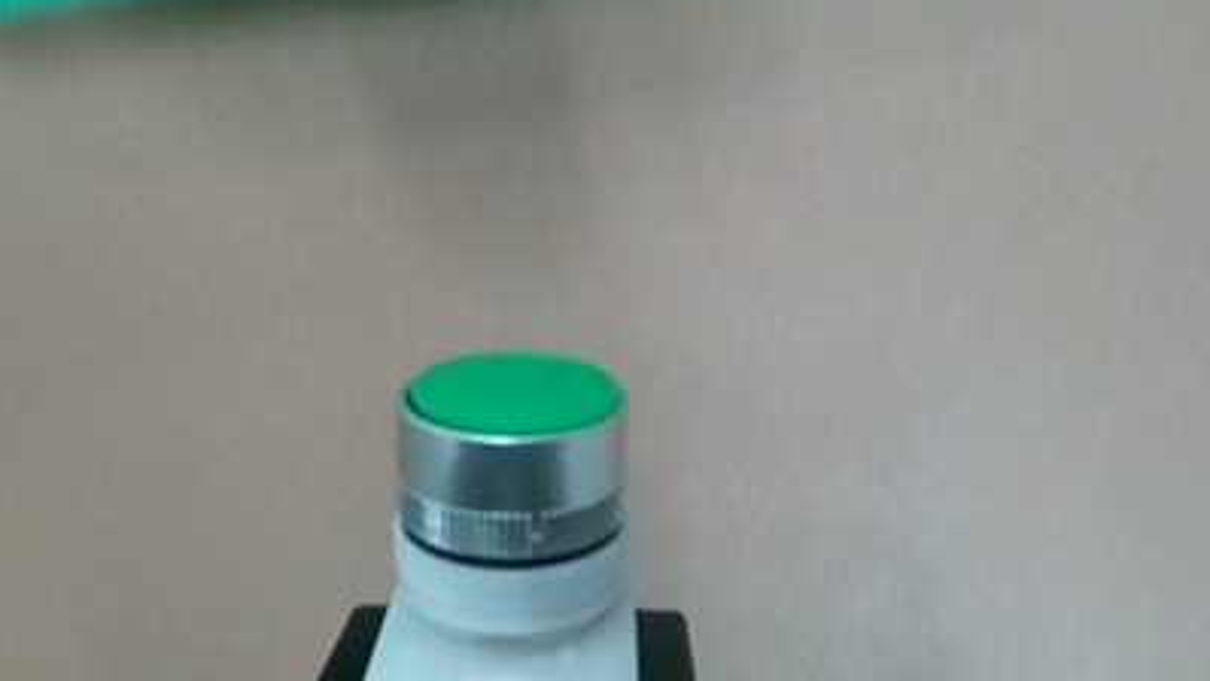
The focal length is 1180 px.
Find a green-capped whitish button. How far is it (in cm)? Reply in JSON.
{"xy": [515, 390], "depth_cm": 13.1}
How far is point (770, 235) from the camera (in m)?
0.268
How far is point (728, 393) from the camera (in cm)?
27.6
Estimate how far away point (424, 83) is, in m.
0.269
